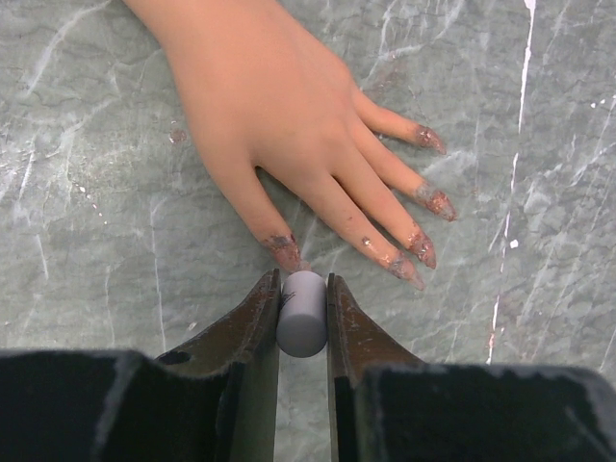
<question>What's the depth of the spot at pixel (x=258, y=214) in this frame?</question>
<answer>Approx. 201 millimeters</answer>
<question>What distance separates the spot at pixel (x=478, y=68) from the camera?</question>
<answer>Approx. 258 millimeters</answer>
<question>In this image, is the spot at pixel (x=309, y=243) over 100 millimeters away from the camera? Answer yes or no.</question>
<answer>Yes</answer>
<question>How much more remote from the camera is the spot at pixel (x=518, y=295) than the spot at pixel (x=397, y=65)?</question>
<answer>Approx. 49 millimeters</answer>
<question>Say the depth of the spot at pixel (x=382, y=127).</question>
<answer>Approx. 224 millimeters</answer>
